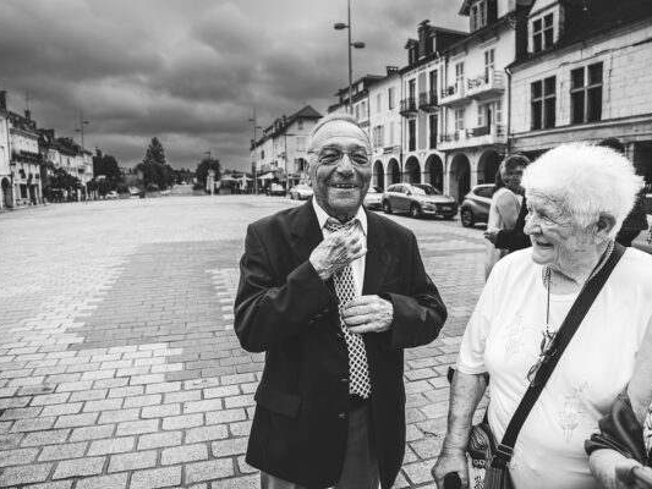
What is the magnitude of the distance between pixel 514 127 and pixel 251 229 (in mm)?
25342

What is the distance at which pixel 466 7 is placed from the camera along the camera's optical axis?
27.9 m

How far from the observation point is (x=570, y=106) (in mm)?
20662

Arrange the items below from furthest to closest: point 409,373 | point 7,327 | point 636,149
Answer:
1. point 636,149
2. point 7,327
3. point 409,373

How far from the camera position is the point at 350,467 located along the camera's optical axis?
184 centimetres

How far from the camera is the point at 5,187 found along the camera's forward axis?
4850cm

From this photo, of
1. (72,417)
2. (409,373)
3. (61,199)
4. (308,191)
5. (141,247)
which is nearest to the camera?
(72,417)

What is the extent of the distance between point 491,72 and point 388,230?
88.5ft

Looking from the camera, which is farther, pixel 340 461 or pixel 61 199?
pixel 61 199

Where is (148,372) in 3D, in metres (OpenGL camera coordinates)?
(-1.71, -1.23, -4.35)

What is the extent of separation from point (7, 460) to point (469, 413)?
290 cm

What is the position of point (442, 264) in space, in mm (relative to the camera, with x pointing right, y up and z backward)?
(2486, -431, -9856)

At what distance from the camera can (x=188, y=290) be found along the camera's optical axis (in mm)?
7699

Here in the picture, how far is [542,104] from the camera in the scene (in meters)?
22.3

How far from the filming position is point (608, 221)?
1.62 m

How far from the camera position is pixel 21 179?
55.0 m

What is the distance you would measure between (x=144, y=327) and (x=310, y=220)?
4.67m

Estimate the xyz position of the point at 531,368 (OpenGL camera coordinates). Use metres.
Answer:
(0.69, -0.42, -1.55)

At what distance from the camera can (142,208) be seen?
3569 cm

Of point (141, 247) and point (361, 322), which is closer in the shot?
point (361, 322)

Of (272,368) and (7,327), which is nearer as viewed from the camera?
(272,368)

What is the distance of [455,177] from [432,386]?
2894cm

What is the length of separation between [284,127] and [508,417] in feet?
245
